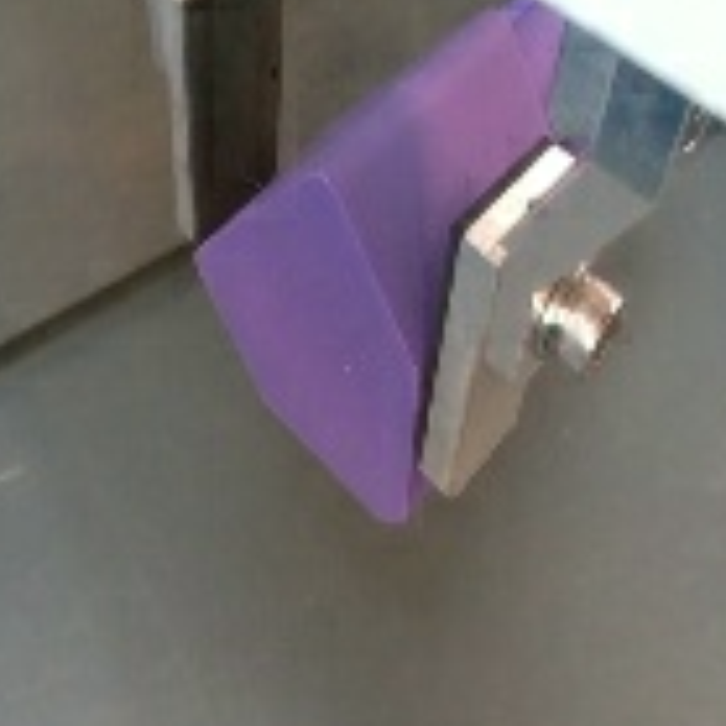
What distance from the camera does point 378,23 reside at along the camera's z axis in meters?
0.283

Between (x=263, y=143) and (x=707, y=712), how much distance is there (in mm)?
147

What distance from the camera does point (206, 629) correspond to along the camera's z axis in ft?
0.663

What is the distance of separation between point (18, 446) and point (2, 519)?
18mm

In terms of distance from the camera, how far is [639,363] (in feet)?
0.835

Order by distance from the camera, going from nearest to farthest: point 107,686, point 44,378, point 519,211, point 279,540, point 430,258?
point 519,211, point 430,258, point 107,686, point 279,540, point 44,378

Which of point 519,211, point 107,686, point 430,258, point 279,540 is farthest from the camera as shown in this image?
point 279,540

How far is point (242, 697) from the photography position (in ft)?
0.636

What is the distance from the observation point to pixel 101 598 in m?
0.204

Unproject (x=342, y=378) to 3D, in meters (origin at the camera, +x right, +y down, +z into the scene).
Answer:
(-0.004, 0.002, 0.146)

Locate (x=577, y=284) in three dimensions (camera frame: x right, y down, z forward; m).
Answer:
(0.027, -0.007, 0.110)

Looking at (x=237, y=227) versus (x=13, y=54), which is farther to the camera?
(x=13, y=54)

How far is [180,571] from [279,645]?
3.1 cm

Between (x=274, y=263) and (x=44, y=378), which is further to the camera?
(x=44, y=378)

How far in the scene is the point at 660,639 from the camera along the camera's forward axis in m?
0.210

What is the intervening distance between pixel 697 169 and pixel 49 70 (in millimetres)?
215

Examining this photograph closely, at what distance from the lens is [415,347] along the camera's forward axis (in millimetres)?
132

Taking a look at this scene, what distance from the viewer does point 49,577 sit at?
0.674 feet

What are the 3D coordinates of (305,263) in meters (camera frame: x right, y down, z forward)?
(-0.010, -0.012, 0.138)

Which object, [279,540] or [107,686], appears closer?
[107,686]

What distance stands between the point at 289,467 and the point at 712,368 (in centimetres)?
12.9

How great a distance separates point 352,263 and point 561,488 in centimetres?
12.1

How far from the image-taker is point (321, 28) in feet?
0.895
